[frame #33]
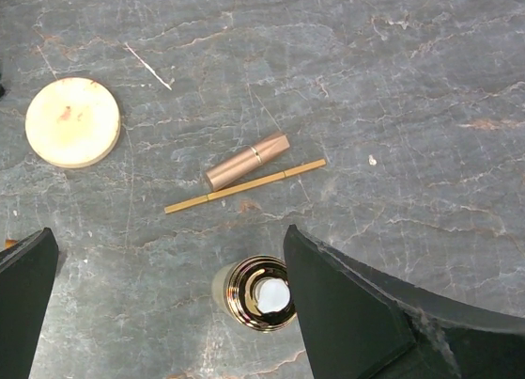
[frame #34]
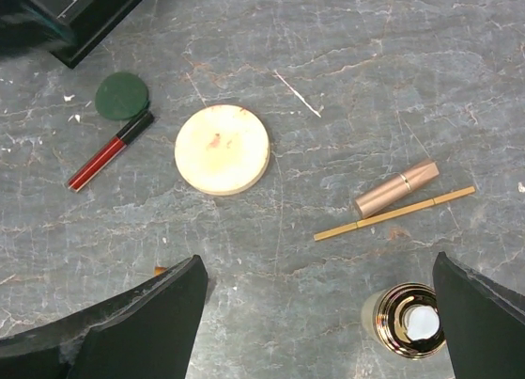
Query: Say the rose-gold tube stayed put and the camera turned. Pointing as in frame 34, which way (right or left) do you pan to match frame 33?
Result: right
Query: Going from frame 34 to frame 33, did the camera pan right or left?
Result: right
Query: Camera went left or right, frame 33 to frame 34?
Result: left
